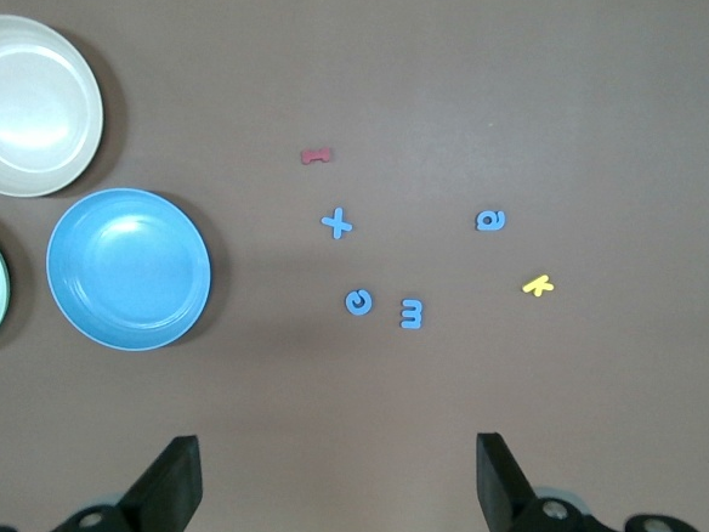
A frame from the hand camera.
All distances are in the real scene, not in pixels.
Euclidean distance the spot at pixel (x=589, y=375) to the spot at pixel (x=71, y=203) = 27.0 inches
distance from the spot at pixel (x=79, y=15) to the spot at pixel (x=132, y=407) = 19.0 inches
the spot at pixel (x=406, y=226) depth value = 22.5 inches
